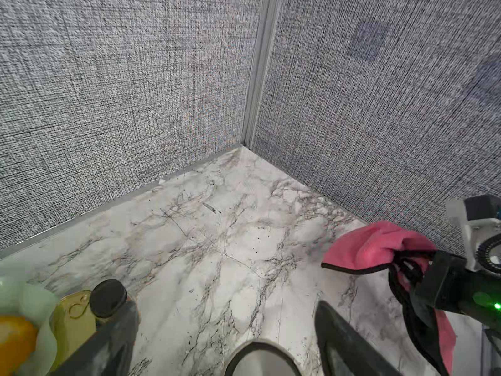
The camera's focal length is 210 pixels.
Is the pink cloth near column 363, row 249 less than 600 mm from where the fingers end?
yes
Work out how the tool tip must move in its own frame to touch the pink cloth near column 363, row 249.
238 mm right / 154 mm down / 213 mm forward
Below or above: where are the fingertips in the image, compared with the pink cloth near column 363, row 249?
below
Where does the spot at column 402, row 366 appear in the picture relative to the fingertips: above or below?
below
